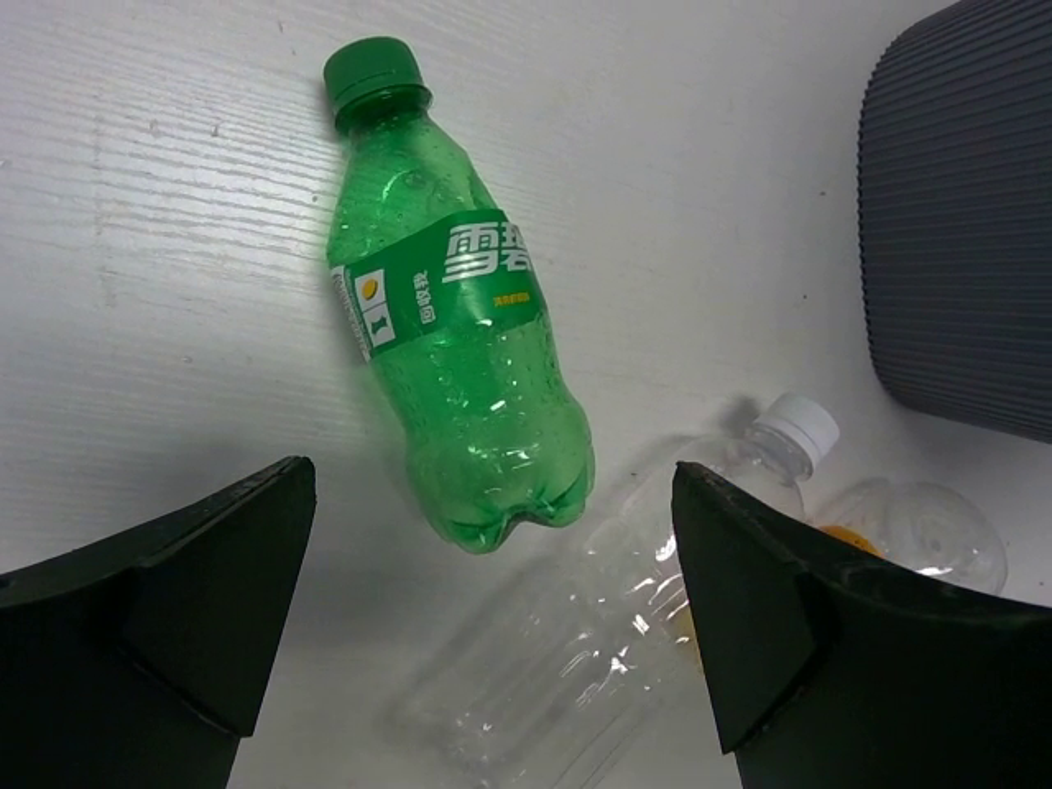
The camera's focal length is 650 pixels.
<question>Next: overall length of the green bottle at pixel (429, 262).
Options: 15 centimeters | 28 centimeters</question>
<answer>15 centimeters</answer>
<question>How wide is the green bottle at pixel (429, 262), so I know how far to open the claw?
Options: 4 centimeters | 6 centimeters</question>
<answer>6 centimeters</answer>
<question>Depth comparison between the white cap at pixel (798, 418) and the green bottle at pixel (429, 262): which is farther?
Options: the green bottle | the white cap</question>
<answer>the white cap</answer>
